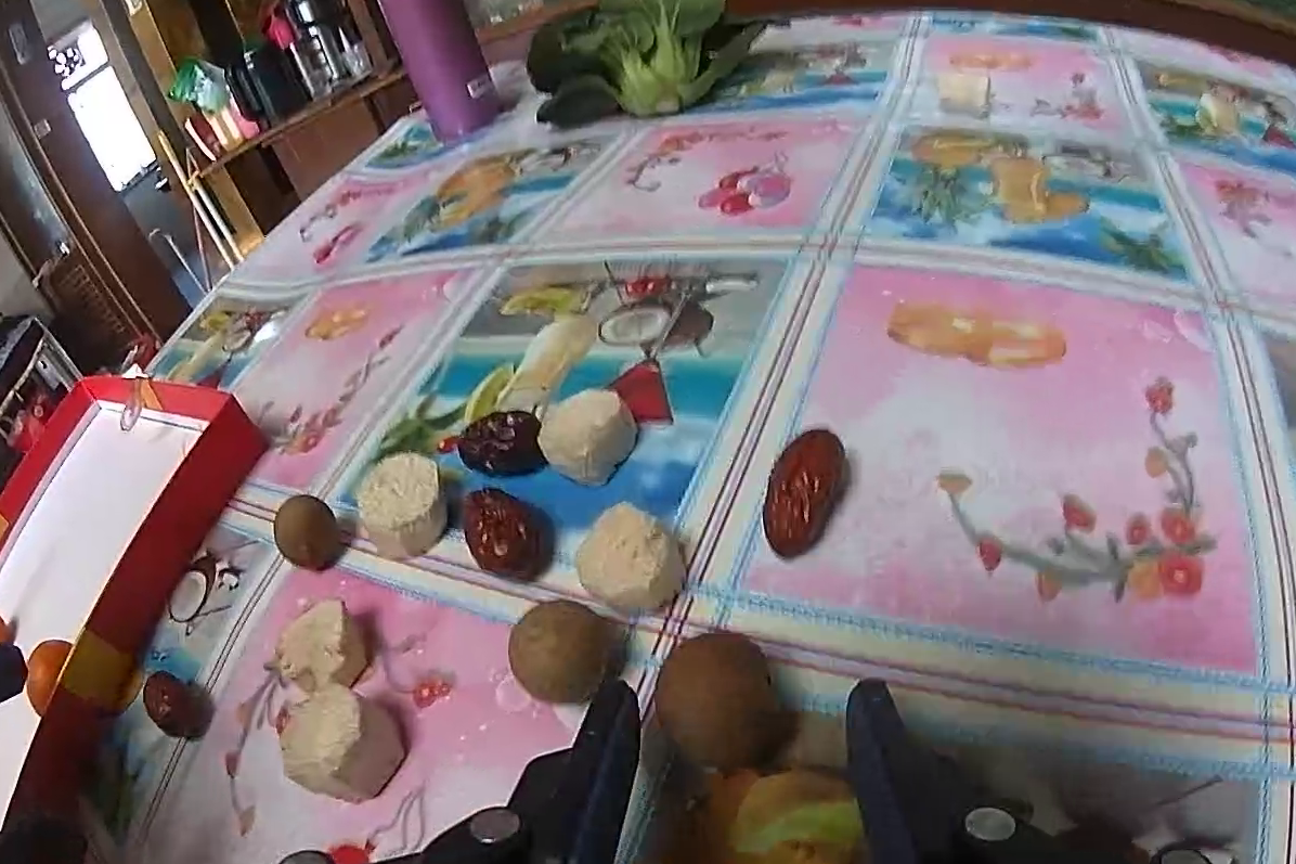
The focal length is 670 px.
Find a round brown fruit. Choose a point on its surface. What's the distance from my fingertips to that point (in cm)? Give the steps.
Where the fingertips would meet: at (747, 709), depth ≈ 12.9 cm
Round brown fruit: at (716, 704), depth ≈ 11.5 cm
Forward = object depth - fingertip depth = 11.5 - 12.9 = -1.4 cm
Right of the fingertips ≈ -0.6 cm
Down from the fingertips ≈ -0.5 cm
Straight-line distance = sqrt(forward^2 + right^2 + down^2) = sqrt((-1.4)^2 + (-0.6)^2 + (-0.5)^2) = 1.6 cm
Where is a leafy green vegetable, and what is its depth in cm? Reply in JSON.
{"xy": [656, 43], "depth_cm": 31.1}
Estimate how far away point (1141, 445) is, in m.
0.151
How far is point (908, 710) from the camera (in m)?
0.125
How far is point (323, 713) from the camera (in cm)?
12.6
